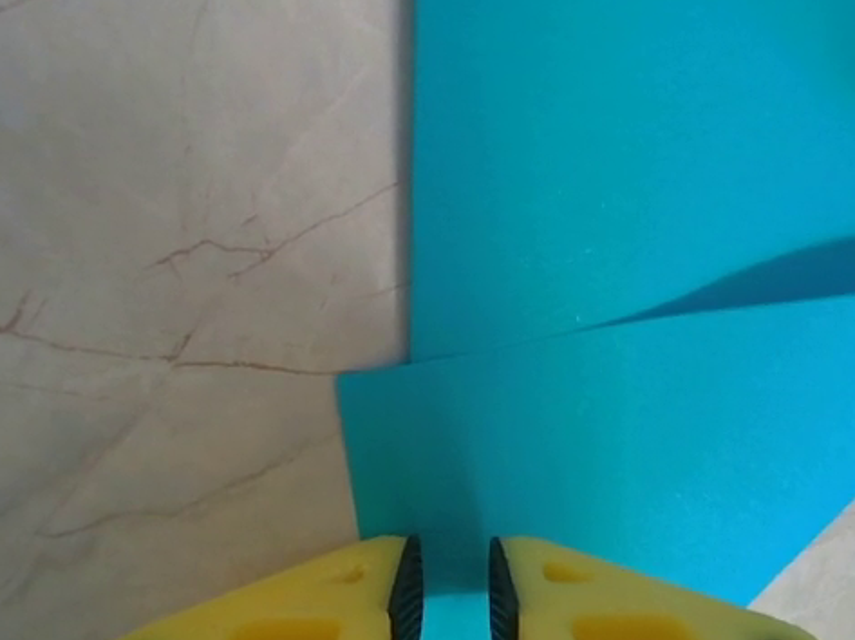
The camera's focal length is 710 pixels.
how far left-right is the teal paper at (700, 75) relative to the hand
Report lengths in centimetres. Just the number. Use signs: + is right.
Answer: 3.3
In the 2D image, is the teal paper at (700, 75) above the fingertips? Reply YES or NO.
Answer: YES
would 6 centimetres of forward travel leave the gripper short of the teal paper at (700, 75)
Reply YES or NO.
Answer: NO
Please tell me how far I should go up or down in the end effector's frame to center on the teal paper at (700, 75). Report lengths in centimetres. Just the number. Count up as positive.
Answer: 5.9
